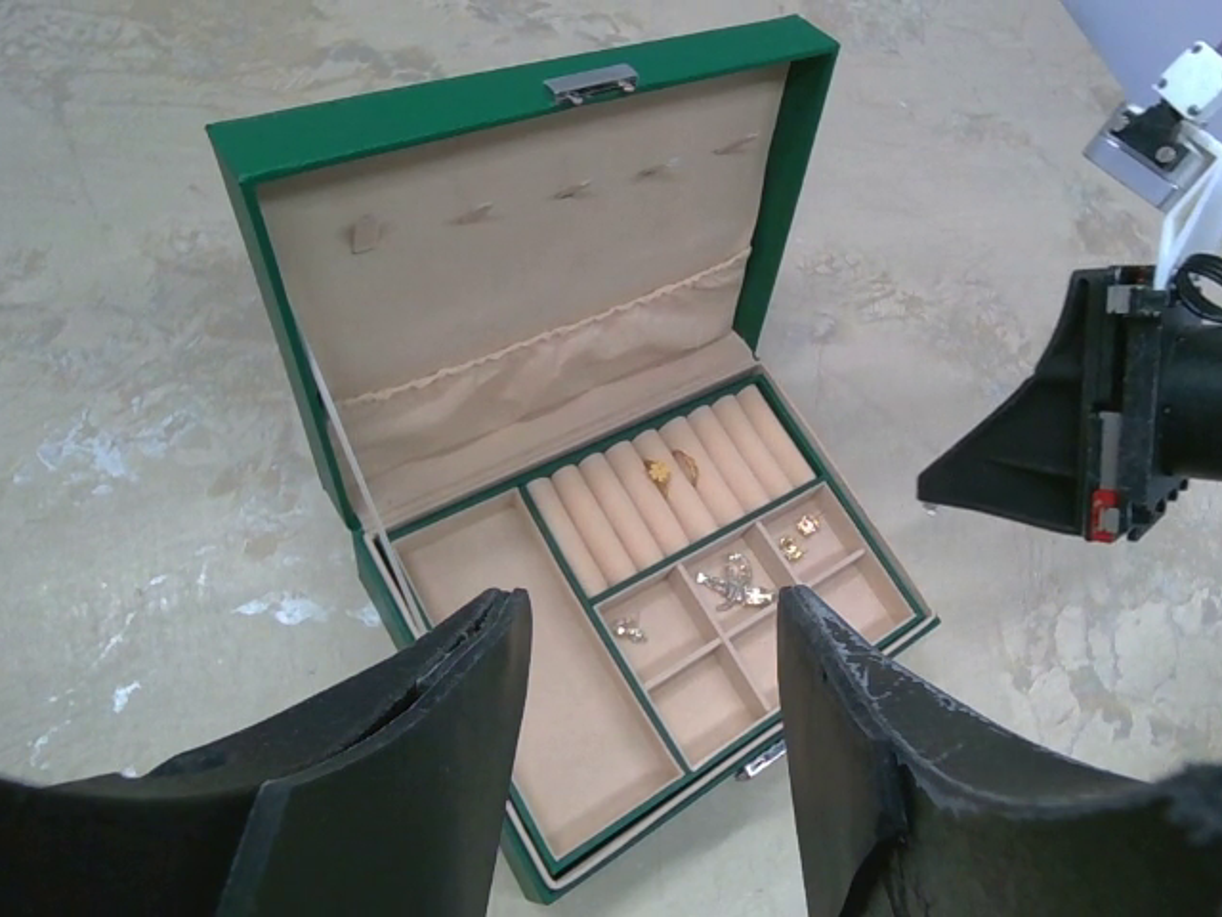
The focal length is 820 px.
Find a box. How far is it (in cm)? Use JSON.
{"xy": [516, 224], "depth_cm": 30.6}
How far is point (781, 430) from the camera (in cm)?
43.8
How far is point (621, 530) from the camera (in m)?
0.387
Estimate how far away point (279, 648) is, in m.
0.372
